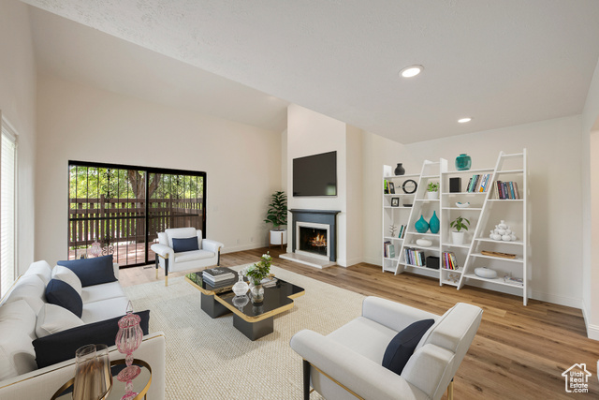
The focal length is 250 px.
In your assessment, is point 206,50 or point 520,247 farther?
point 520,247

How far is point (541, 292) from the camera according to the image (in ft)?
10.8

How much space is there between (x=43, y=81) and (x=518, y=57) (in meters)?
6.10

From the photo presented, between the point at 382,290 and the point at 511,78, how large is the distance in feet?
9.25

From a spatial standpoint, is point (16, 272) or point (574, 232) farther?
point (574, 232)

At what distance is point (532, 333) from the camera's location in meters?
2.49

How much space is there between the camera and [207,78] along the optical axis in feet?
15.1

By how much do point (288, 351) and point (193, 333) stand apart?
100cm

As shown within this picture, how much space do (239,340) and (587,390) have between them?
8.72 ft

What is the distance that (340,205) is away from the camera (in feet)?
16.5

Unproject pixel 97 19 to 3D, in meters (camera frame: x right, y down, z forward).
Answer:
(-1.20, -1.08, 1.49)

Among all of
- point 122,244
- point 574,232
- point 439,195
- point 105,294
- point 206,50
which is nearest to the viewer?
point 206,50

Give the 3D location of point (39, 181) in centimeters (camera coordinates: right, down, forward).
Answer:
(-408, -29, 394)

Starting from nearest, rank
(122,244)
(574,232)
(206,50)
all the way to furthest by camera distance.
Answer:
(206,50) → (574,232) → (122,244)

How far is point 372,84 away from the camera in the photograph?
2.28 metres

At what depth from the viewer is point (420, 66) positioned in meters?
1.96

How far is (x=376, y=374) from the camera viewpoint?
112 centimetres

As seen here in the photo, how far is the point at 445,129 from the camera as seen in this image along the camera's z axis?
12.0 ft

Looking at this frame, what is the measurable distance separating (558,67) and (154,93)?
18.5 feet

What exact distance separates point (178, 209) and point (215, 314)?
3352mm

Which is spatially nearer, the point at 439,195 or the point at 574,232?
the point at 574,232

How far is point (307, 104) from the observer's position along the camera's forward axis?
2777 mm

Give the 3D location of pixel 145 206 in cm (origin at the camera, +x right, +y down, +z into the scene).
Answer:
(-309, 13, 504)
